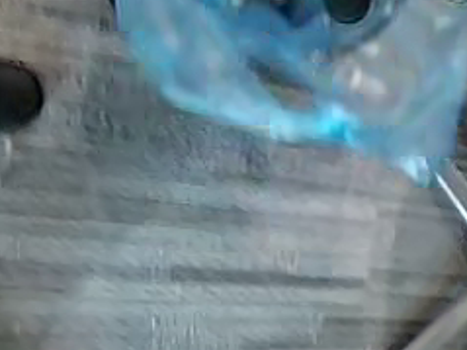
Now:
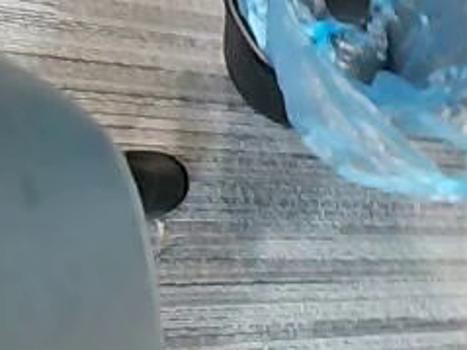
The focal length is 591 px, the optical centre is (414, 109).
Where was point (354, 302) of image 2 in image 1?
[219, 250]
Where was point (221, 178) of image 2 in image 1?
[84, 103]
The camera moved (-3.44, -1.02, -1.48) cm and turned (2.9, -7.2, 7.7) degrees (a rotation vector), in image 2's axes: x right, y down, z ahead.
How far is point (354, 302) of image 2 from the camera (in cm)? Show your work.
In image 1: (219, 250)
Lens distortion: small
With the camera's turn undone = (219, 250) rotated by (-2.9, 7.2, -7.7) degrees = (318, 297)
Parallax in x = 318 − 354 = -36 px
Pixels from centre = 318 − 414 = -96 px
Depth = (focal length × move right − pixels from centre × move ahead) ÷ parallax = (591 × (-3.44) − (-96) × (-1.48)) ÷ (-36) = (-2033.04 − 142.08) ÷ (-36) = -2175.12 ÷ (-36) = 60.4 cm
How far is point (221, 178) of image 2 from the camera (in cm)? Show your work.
In image 1: (84, 103)
Lens distortion: small
With the camera's turn undone = (84, 103) rotated by (-2.9, 7.2, -7.7) degrees = (179, 169)
Parallax in x = 179 − 221 = -42 px
Pixels from centre = 179 − 414 = -235 px
Depth = (focal length × move right − pixels from centre × move ahead) ÷ parallax = (591 × (-3.44) − (-235) × (-1.48)) ÷ (-42) = (-2033.04 − 347.8) ÷ (-42) = -2380.84 ÷ (-42) = 56.7 cm
